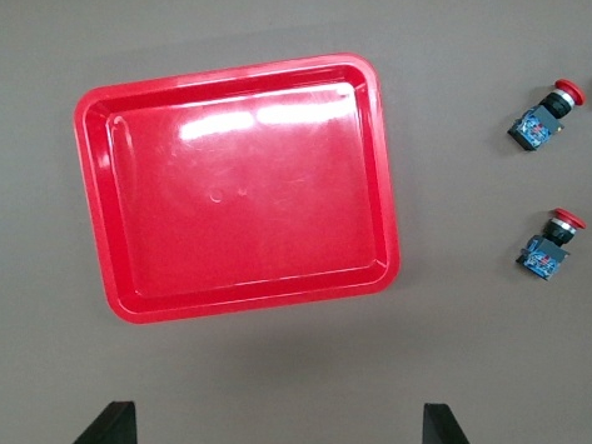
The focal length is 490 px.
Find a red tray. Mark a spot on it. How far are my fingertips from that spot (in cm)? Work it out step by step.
Where the fingertips would meet: pixel (281, 413), depth ≈ 16.4 cm
Red tray: pixel (239, 181), depth ≈ 55.4 cm
Ahead = object depth - fingertip depth = 55.4 - 16.4 = 39.0 cm
Right of the fingertips ≈ -7.2 cm
Down from the fingertips ≈ -11.8 cm
Total distance = √(ahead² + right² + down²) = √(39.0² + (-7.2)² + (-11.8)²) = 41.4 cm
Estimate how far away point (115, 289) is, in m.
0.543
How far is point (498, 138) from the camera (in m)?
0.552
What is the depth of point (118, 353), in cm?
57.7
